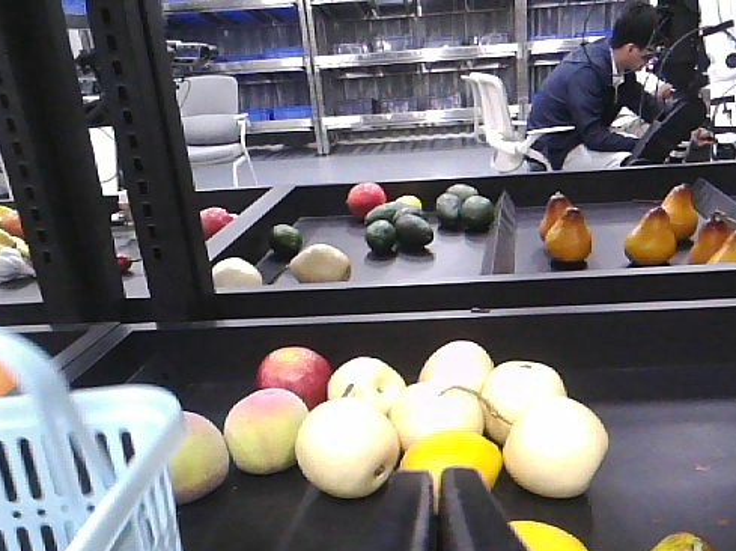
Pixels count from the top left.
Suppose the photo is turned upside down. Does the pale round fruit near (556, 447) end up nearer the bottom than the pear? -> No
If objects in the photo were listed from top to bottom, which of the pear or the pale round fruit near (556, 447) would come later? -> The pale round fruit
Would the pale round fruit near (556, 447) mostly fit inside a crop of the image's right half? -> Yes
